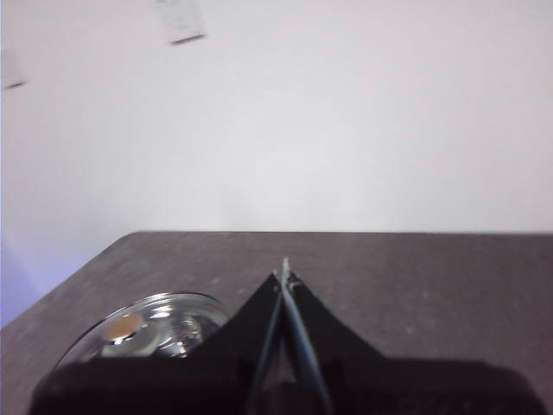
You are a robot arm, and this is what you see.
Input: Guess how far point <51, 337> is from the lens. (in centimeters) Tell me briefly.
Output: Point <51, 337> is at a depth of 77.9 centimeters.
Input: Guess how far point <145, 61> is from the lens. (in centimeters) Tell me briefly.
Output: Point <145, 61> is at a depth of 87.2 centimeters.
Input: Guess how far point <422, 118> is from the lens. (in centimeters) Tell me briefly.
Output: Point <422, 118> is at a depth of 72.4 centimeters.
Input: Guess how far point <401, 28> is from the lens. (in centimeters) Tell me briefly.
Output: Point <401, 28> is at a depth of 66.4 centimeters.
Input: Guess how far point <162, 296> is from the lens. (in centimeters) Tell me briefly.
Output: Point <162, 296> is at a depth of 54.5 centimeters.
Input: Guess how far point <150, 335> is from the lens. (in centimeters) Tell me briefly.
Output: Point <150, 335> is at a depth of 46.2 centimeters.
